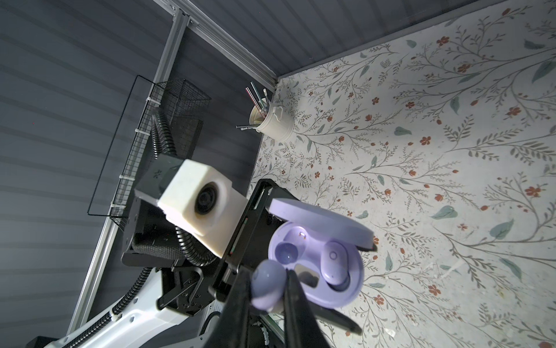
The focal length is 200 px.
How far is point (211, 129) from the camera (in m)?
0.680
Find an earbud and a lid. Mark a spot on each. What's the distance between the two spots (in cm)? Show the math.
Earbud: pixel (334, 273), depth: about 10.5 cm
Lid: pixel (321, 220), depth: about 9.8 cm
Difference in the image plane: about 3.0 cm
Depth difference = 10.5 - 9.8 = 0.7 cm
Distance = sqrt(difference in the image plane^2 + depth difference^2) = sqrt(3.0^2 + 0.7^2) = 3.1 cm
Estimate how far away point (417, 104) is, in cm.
39.1
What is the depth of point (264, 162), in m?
0.708
